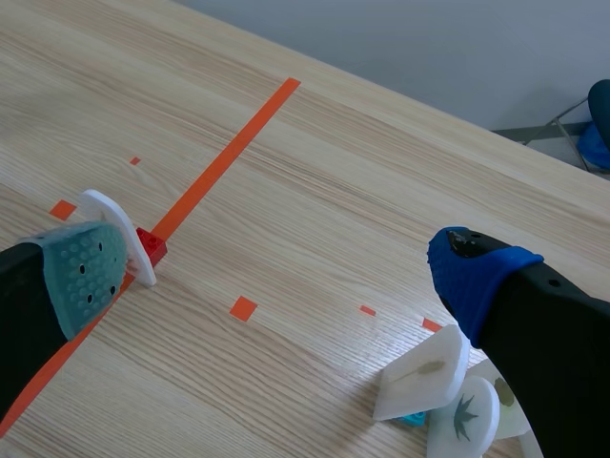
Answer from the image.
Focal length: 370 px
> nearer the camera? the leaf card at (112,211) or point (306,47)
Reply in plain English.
Between the leaf card at (112,211) and point (306,47), the one that comes first in depth is the leaf card at (112,211).
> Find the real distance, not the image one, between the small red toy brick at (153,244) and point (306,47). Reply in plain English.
A straight line from the small red toy brick at (153,244) to point (306,47) would be 88.5 centimetres long.
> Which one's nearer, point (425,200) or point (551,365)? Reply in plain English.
Of the two, point (425,200) and point (551,365), the one nearest the camera is point (551,365).
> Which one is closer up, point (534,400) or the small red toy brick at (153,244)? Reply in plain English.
In the depth comparison of point (534,400) and the small red toy brick at (153,244), the closer one is point (534,400).
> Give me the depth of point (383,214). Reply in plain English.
Measured from the camera, point (383,214) is 43.1 centimetres away.
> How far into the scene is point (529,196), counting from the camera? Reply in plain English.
The distance from the camera to point (529,196) comes out to 47.8 centimetres.
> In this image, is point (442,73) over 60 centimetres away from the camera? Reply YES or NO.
YES
